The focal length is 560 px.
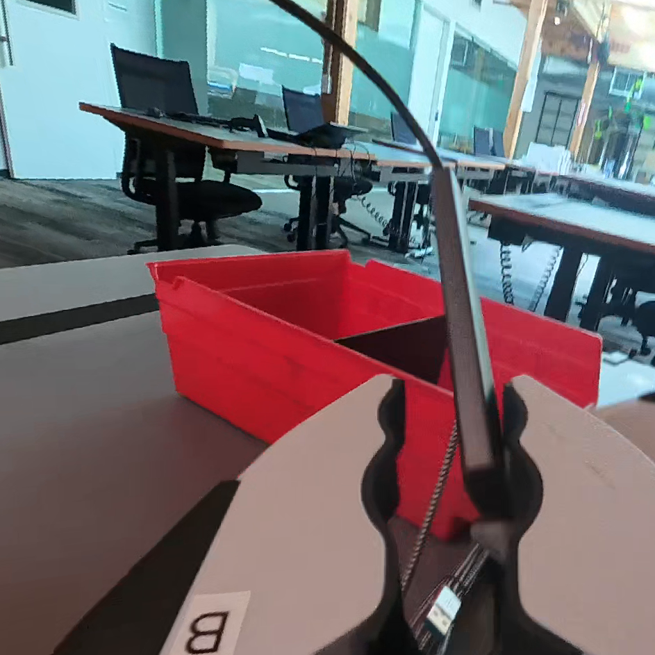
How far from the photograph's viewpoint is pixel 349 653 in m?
0.068

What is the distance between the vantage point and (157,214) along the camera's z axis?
111.94 inches

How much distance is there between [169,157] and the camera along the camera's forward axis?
2.746 meters

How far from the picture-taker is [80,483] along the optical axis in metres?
0.367

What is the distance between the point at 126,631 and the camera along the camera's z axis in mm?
75

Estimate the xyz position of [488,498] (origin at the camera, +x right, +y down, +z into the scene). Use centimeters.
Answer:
(3.5, 3.7, 11.2)

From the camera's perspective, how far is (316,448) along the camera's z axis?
0.112m

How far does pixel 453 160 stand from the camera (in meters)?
4.652

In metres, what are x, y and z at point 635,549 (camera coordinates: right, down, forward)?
(0.046, 0.033, 0.072)

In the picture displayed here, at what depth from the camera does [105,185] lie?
5541 millimetres

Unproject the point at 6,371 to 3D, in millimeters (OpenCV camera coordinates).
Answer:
(-237, 42, 503)

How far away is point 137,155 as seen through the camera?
3.085 meters
